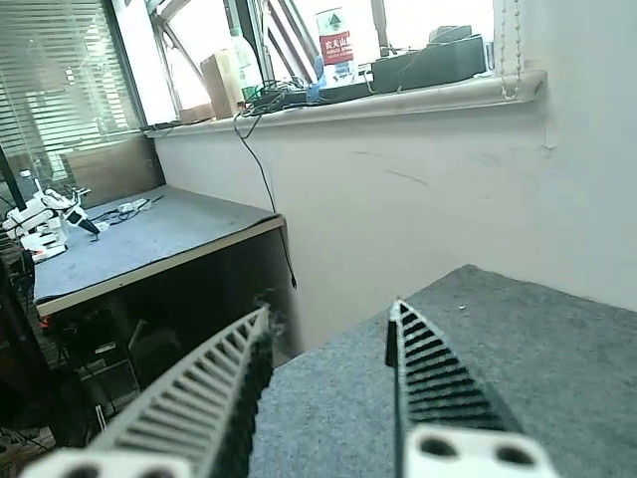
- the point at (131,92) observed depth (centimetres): 191
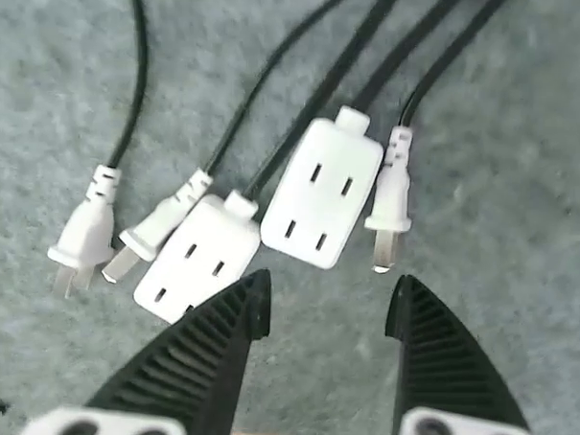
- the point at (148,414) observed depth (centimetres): 8
